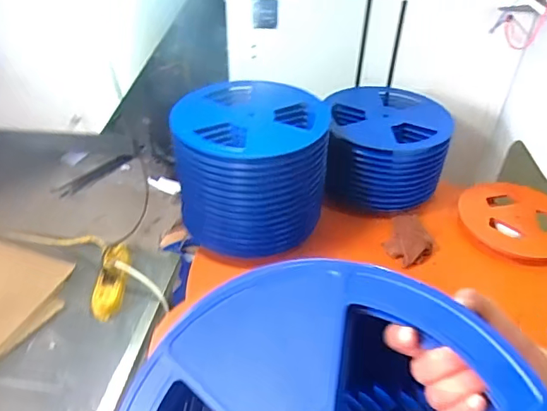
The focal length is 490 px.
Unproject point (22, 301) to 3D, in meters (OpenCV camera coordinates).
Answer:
(-0.529, 0.203, 1.023)

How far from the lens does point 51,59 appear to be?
879mm

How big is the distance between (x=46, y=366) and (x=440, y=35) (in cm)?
121.9

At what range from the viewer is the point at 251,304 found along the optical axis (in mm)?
390

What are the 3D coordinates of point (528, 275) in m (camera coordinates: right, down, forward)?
(0.564, 0.154, 1.071)

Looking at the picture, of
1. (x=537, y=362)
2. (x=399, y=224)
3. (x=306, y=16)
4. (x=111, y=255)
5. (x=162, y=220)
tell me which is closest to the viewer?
(x=537, y=362)

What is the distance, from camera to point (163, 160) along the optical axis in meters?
2.081

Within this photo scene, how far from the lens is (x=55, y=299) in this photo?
3.440 feet

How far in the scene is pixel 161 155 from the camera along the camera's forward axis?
206.2 centimetres

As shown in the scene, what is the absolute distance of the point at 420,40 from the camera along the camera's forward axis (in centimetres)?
130.9

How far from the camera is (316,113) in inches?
42.84

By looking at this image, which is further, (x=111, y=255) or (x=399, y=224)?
(x=399, y=224)

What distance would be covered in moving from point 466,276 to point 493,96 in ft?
1.904

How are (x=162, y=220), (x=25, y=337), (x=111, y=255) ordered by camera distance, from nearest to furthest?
1. (x=25, y=337)
2. (x=111, y=255)
3. (x=162, y=220)

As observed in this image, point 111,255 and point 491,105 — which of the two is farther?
point 491,105

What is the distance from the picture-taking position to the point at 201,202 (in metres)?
0.984

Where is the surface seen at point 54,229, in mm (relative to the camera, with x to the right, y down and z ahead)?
(-832, 90, 1842)

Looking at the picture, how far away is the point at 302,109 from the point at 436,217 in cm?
44.3

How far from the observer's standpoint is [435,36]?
129.9cm

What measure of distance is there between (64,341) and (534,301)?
968mm

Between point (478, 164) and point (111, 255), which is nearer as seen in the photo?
point (111, 255)

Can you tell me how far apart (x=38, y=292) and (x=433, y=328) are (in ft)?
3.104

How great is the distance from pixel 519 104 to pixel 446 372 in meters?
1.093
